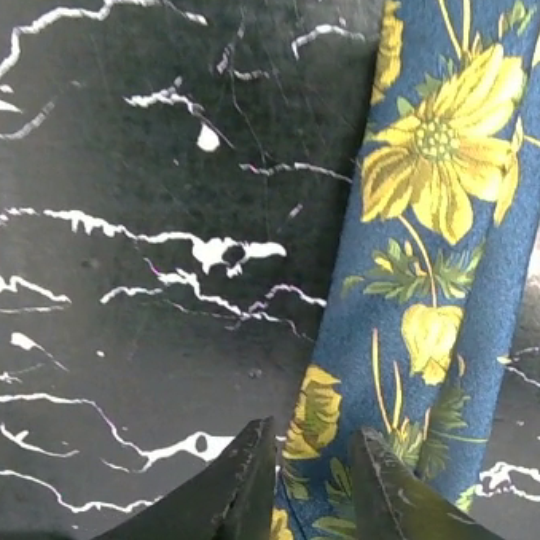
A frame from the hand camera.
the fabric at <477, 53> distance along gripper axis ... 54 millimetres
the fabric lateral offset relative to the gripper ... 35 millimetres to the right
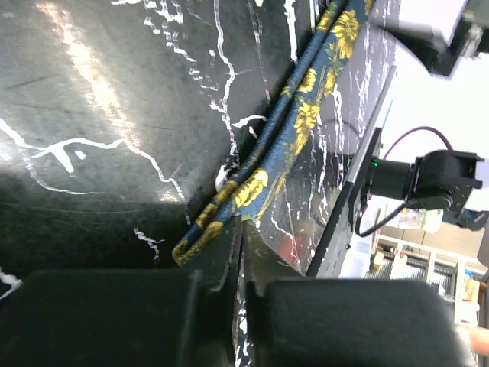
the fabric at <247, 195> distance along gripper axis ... 6 millimetres
